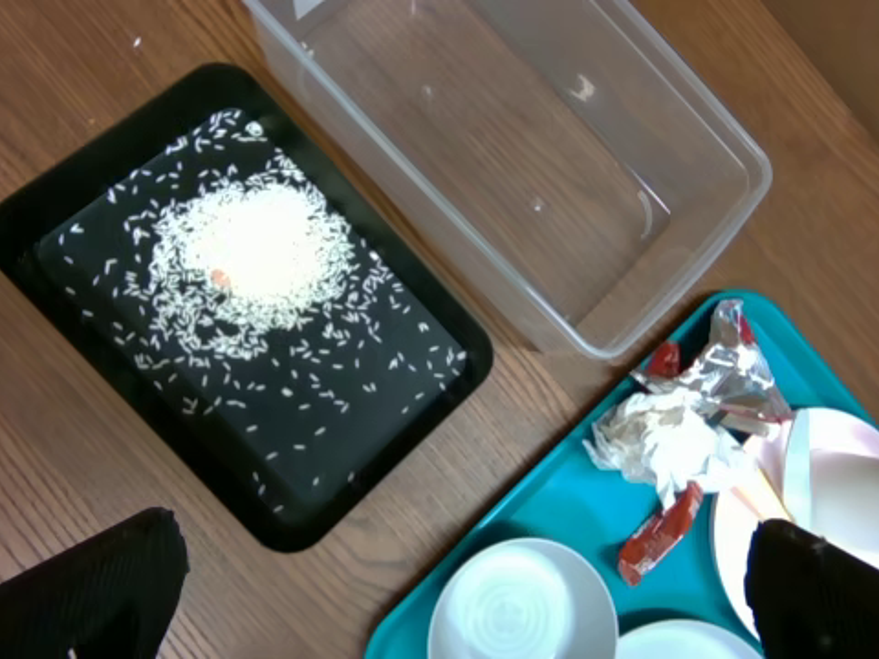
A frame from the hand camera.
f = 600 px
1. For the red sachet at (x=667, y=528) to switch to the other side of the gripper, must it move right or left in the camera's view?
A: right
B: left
B
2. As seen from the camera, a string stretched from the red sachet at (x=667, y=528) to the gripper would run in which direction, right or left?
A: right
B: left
B
